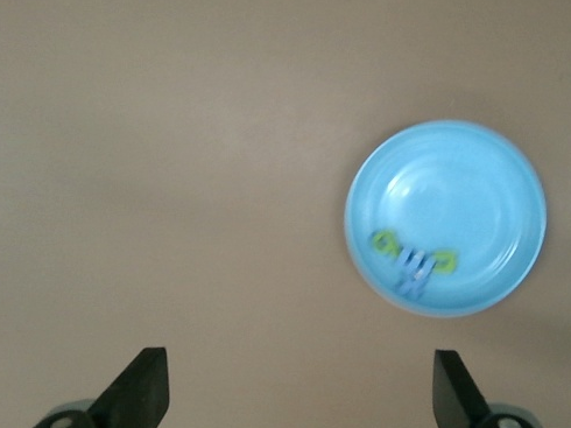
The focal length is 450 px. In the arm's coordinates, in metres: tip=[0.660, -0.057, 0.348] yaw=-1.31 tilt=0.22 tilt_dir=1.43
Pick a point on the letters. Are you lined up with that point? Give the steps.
Letters: pixel (415, 261)
Where the gripper would land: (382, 259)
Error right in the picture ≈ 0.036 m
Error up in the picture ≈ -0.003 m
Picture right, in the arm's axes = (cos(yaw), sin(yaw)) = (cos(-1.31), sin(-1.31)) = (0.258, -0.966)
Picture up, in the arm's axes = (-sin(yaw), cos(yaw)) = (0.966, 0.258)
Move = error right × picture right + error up × picture up = 0.036 × (0.258, -0.966) + (-0.003) × (0.966, 0.258) = (0.006, -0.036) m
Goal = tip + move = (0.660, -0.057) + (0.006, -0.036) = (0.666, -0.093) m
Distance to move = √(0.006² + (-0.036)²) = 0.036 m
Lined up (within 0.02 m)? 0.036 ≥ 0.02, so no
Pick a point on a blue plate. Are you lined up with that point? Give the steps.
Blue plate: pixel (445, 217)
Where the gripper would land: (382, 259)
Error right in the picture ≈ 0.070 m
Error up in the picture ≈ 0.044 m
Picture right, in the arm's axes = (cos(yaw), sin(yaw)) = (cos(-1.31), sin(-1.31)) = (0.258, -0.966)
Picture up, in the arm's axes = (-sin(yaw), cos(yaw)) = (0.966, 0.258)
Move = error right × picture right + error up × picture up = 0.070 × (0.258, -0.966) + 0.044 × (0.966, 0.258) = (0.061, -0.056) m
Goal = tip + move = (0.660, -0.057) + (0.061, -0.056) = (0.721, -0.113) m
Distance to move = √(0.061² + (-0.056)²) = 0.083 m
Lined up (within 0.02 m)? 0.083 ≥ 0.02, so no
